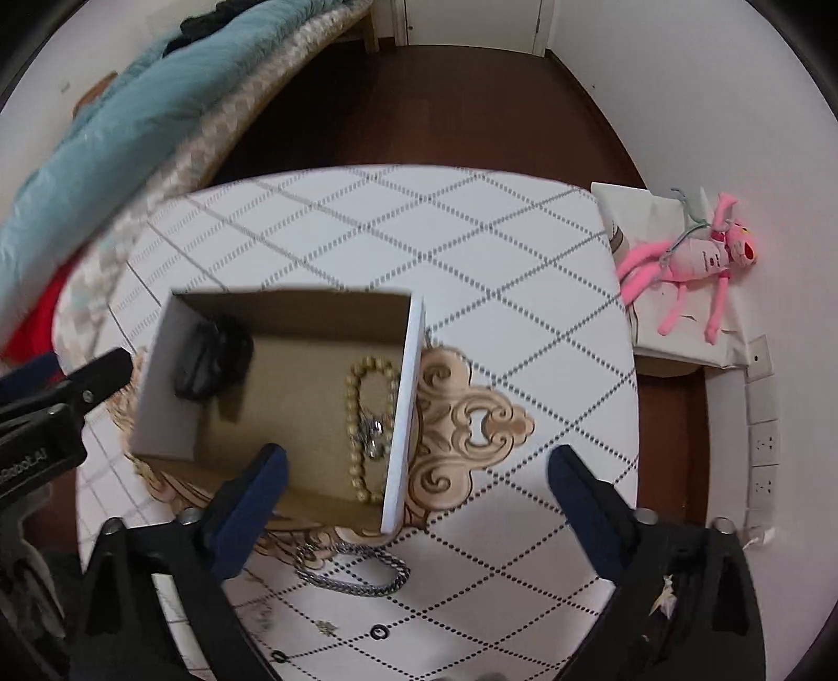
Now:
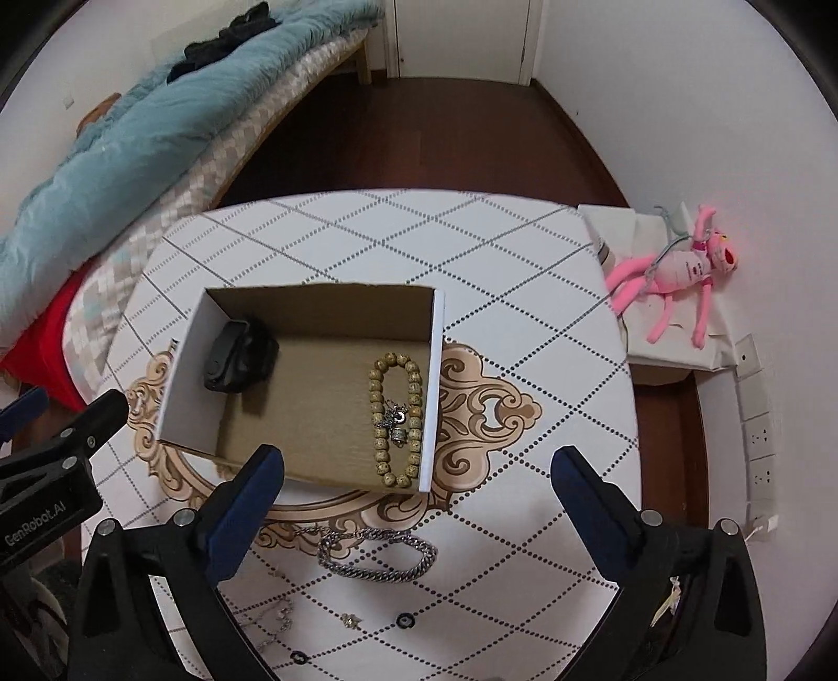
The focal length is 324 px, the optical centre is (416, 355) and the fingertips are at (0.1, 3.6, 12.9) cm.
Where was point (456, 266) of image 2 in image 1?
[448, 255]
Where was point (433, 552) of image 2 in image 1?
[408, 570]
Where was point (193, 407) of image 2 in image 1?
[164, 414]
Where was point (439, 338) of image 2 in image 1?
[414, 347]
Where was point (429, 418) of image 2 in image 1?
[398, 437]
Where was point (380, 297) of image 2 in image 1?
[354, 302]
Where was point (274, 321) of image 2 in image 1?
[249, 320]
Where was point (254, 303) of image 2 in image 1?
[224, 304]
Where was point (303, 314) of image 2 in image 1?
[278, 313]
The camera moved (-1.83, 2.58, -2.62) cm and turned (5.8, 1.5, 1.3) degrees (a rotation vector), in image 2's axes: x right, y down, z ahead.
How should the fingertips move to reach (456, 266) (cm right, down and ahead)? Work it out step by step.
Match in image 1: (448, 255)
Lens distortion: small
Without the rotation = (448, 255) rotated by (-5.8, -1.5, -1.3) degrees = (437, 290)
Disparity in y = 290 - 266 = 24 px
Pixels from centre = 290 - 355 = -65 px
Depth = (focal length * move down - pixels from centre * move ahead) / disparity = (324 * 2.58 - (-65) * (-2.62)) / 24 = (835.92 - 170.3) / 24 = 665.62 / 24 = 27.7 cm
Right of the camera ≈ 3.5 cm
Down from the camera ≈ -7.9 cm
From the fingertips = (right, down, depth) - fingertips = (3.5, -7.9, 27.7) - (0.1, 3.6, 12.9) = (3.4, -11.5, 14.8) cm
Would the fingertips close on that exact spot? no
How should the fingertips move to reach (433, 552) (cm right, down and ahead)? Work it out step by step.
Match in image 1: (408, 570)
Lens distortion: too large to triangulate
Estimated depth ≈ 19.0 cm
Right of the camera ≈ 1.2 cm
Down from the camera ≈ 13.3 cm
From the fingertips = (right, down, depth) - fingertips = (1.2, 13.3, 19.0) - (0.1, 3.6, 12.9) = (1.1, 9.7, 6.1) cm
Would the fingertips close on that exact spot? no
